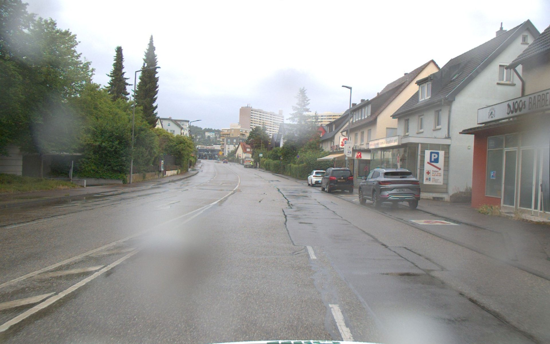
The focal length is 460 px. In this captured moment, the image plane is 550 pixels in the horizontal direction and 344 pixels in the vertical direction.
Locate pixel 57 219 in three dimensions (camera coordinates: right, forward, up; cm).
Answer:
(-634, 1320, -137)

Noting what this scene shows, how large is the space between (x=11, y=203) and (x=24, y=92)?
8.15 meters

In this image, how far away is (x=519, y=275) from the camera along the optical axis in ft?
23.6

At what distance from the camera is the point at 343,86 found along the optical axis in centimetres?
3744

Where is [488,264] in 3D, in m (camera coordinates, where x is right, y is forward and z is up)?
(3.64, 8.04, -1.58)

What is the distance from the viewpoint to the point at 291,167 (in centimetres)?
6984

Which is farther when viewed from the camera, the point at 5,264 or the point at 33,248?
the point at 33,248

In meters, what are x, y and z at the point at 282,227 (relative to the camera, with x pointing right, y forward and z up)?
(0.08, 12.81, -1.54)

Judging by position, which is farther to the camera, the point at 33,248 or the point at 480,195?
the point at 480,195

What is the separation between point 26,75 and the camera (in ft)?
67.7

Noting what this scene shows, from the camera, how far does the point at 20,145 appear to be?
24.6m

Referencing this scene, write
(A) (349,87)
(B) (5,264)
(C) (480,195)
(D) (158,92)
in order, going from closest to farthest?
(B) (5,264), (C) (480,195), (A) (349,87), (D) (158,92)

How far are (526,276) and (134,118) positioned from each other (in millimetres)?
32884

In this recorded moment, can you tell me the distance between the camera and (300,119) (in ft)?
260

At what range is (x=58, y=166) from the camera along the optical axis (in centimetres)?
3441

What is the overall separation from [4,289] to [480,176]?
1911 centimetres

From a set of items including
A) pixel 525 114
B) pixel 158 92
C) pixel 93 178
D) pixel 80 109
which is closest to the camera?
pixel 525 114

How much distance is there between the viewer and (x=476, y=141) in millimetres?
20976

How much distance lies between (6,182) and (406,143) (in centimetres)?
2304

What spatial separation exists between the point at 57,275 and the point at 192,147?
6283 centimetres

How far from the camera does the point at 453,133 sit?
28.6m

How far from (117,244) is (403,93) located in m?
39.5

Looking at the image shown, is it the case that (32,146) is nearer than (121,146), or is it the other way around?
(32,146)
